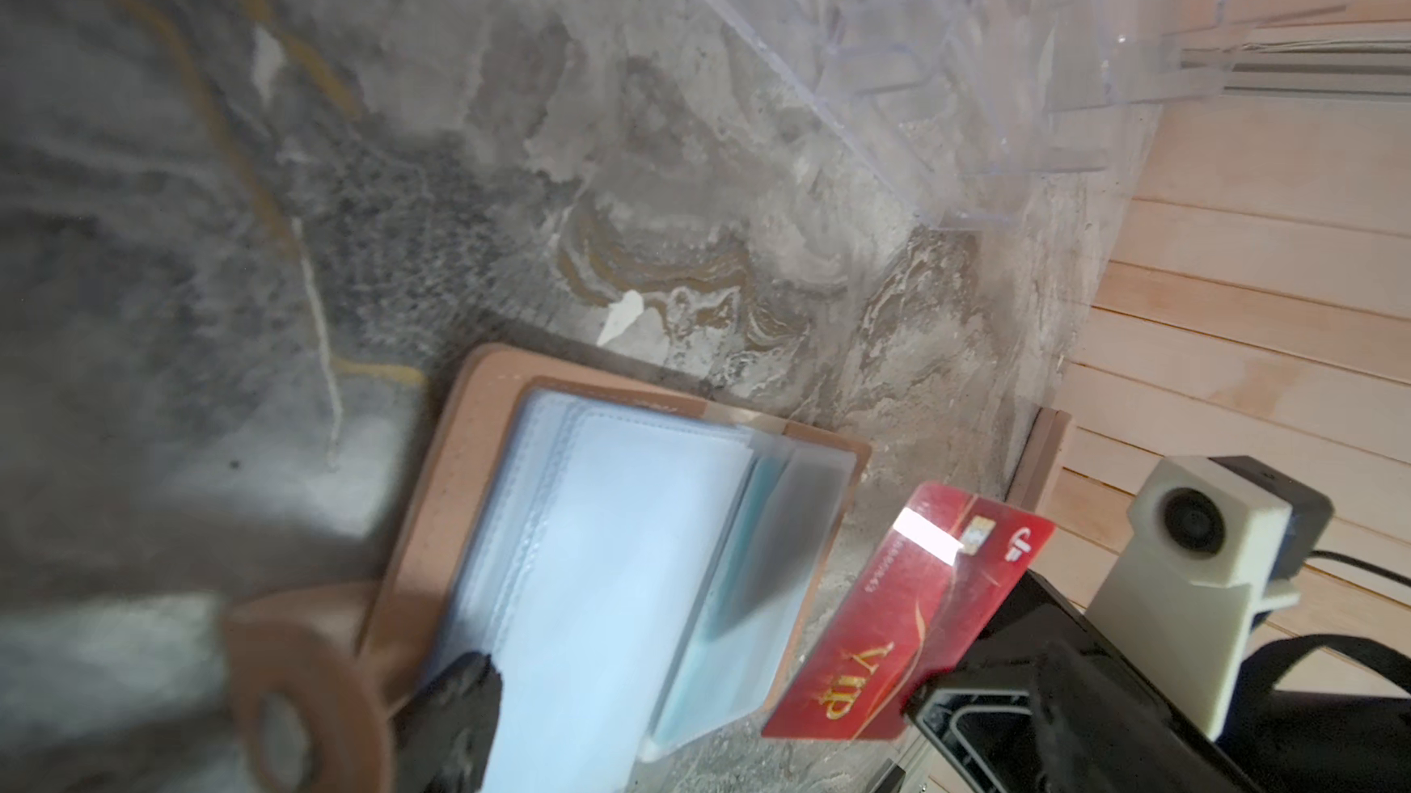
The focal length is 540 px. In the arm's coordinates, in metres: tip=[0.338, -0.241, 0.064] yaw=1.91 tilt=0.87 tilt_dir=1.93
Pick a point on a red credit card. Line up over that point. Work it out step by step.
Red credit card: pixel (956, 550)
Spot straight below the gripper: (604, 556)
Offset right in the picture ~ 0.070 m
Offset up in the picture ~ -0.017 m
Picture right, in the arm's axes = (cos(yaw), sin(yaw)) = (cos(1.91), sin(1.91)) = (-0.333, 0.943)
Picture up, in the arm's axes = (-sin(yaw), cos(yaw)) = (-0.943, -0.333)
Move = offset right * picture right + offset up * picture up = 0.070 * (-0.333, 0.943) + (-0.017) * (-0.943, -0.333) = (-0.007, 0.072) m
Goal = tip + move = (0.338, -0.241) + (-0.007, 0.072) = (0.331, -0.169) m
Length of the move = sqrt((-0.007)**2 + 0.072**2) = 0.072 m
Lined up before the move (within 0.02 m)? 0.072 >= 0.02, so no
